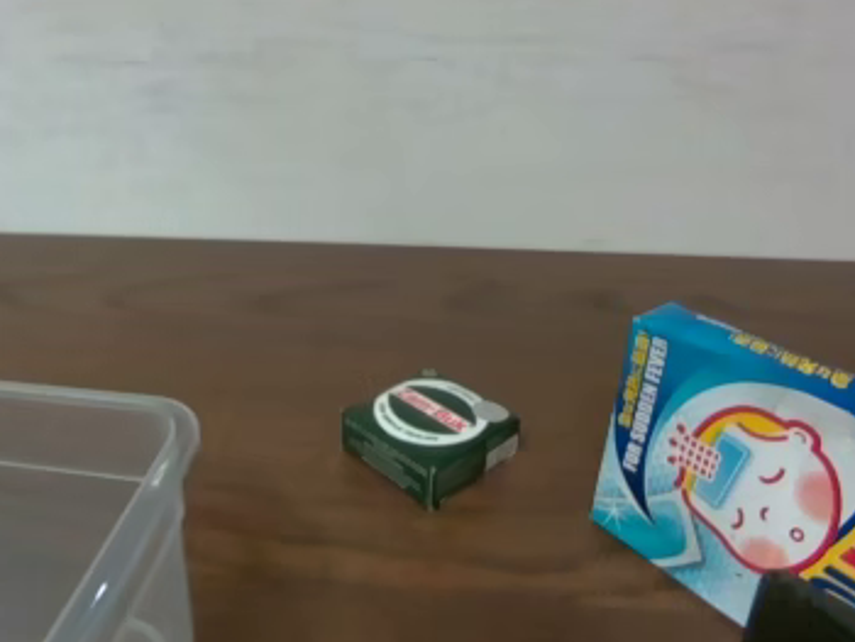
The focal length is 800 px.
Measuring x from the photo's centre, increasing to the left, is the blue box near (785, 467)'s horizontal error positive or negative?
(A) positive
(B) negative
(B)
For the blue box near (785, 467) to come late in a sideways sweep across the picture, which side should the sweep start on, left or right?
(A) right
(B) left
(B)
